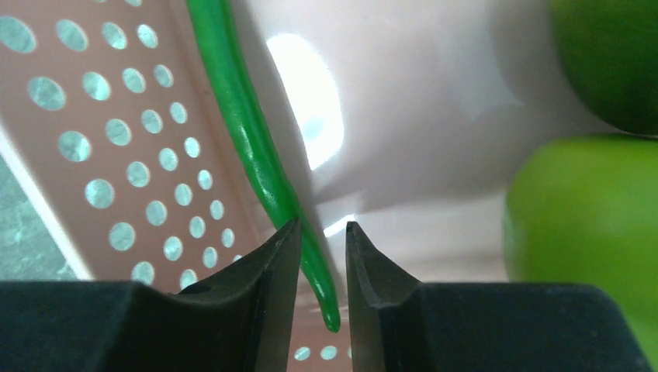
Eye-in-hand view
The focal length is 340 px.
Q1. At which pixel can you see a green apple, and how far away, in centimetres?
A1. (x=582, y=232), 8.4 centimeters

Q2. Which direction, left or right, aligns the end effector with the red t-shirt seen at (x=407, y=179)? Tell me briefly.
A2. I can't see the red t-shirt here.

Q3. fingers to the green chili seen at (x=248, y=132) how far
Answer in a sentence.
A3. The straight-line distance between the gripper tips and the green chili seen at (x=248, y=132) is 5.1 centimeters.

